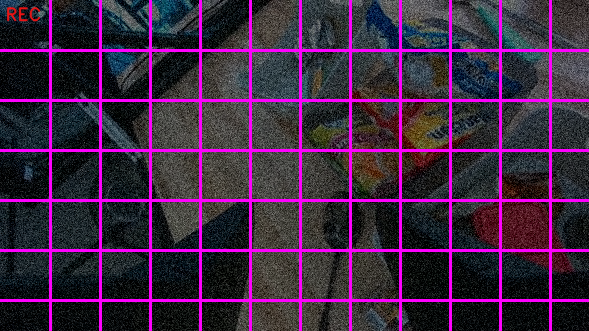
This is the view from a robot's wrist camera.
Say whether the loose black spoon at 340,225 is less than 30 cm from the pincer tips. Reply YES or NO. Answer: YES
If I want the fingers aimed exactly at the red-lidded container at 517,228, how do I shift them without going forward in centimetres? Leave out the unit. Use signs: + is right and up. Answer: [+15.3, -6.5]
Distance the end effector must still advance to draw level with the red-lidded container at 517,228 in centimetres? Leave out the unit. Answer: 8.9
